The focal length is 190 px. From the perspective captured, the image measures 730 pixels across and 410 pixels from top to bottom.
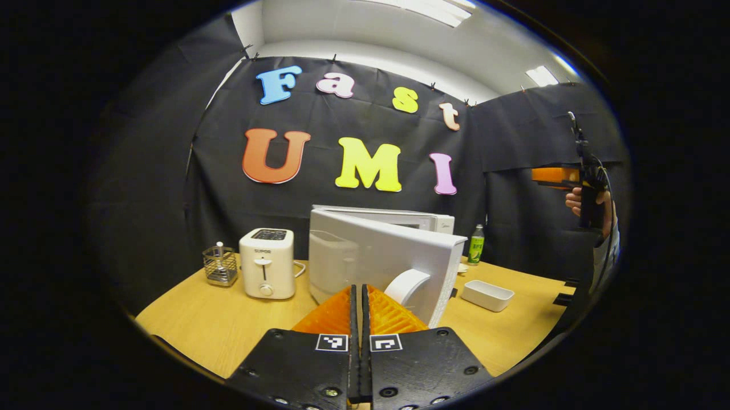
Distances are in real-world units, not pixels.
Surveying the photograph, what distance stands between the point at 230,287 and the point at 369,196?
0.72 m

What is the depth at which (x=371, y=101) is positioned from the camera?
893 millimetres

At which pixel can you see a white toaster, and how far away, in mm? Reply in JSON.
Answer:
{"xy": [267, 263], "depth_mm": 330}

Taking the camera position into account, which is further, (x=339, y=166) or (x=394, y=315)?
(x=339, y=166)

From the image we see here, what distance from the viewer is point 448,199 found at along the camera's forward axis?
40.16 inches

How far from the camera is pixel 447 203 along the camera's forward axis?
1.01 meters

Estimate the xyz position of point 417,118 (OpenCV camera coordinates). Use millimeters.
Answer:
(342, -649, 999)

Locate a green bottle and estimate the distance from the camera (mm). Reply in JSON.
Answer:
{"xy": [474, 245], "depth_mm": 674}

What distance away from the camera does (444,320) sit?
0.974ft

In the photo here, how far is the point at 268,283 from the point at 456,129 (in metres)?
1.44

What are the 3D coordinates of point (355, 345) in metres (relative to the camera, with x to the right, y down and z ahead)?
(-0.004, 0.074, 0.062)

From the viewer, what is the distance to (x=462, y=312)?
0.32m

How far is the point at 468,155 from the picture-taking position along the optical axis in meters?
1.11

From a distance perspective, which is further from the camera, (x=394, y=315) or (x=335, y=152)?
(x=335, y=152)

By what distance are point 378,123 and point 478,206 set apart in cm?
92.3

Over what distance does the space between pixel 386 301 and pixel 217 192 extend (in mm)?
881

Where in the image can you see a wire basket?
[219,266]

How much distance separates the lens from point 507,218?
0.97 meters

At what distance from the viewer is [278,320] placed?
26.6 cm

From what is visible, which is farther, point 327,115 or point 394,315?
point 327,115
